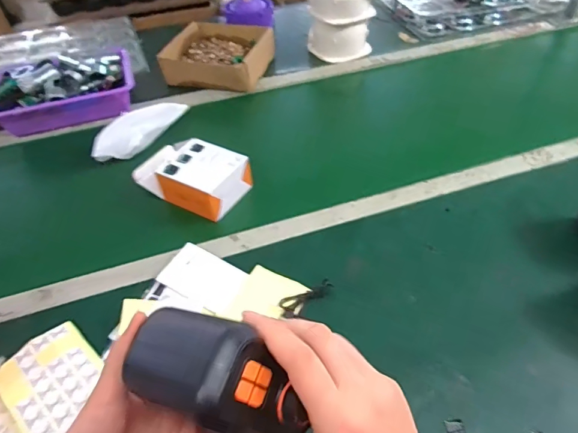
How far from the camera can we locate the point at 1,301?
0.566 meters

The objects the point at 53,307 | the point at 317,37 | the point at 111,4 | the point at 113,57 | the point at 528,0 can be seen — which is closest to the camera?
the point at 53,307

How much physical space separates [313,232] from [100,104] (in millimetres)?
545

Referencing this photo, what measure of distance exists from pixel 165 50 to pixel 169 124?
24.6 cm

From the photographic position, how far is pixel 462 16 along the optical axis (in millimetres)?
1092

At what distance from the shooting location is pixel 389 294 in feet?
1.691

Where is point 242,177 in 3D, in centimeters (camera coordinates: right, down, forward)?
(-7.6, -6.3, 67.9)

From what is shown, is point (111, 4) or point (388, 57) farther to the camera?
point (111, 4)

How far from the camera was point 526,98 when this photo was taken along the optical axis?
4.164 feet

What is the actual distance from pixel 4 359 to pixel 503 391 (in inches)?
22.49

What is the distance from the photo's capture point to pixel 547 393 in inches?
17.30

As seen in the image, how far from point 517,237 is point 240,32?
2.720 ft

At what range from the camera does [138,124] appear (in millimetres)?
764

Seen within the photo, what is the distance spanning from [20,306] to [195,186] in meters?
0.280

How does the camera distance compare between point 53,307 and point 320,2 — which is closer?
point 53,307

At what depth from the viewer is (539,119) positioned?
1.235m

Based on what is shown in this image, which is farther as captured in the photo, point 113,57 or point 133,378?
point 113,57

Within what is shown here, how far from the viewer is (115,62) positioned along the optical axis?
91.1cm

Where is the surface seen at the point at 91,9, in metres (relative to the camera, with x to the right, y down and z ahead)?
(-1.070, -1.121, 2.274)

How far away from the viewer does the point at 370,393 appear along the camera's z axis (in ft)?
0.717

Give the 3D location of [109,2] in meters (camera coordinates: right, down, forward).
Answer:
(-0.979, -1.171, 2.287)

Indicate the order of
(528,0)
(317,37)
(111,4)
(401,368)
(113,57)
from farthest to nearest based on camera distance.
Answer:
1. (111,4)
2. (528,0)
3. (317,37)
4. (113,57)
5. (401,368)

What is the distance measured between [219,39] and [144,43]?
9.04 inches
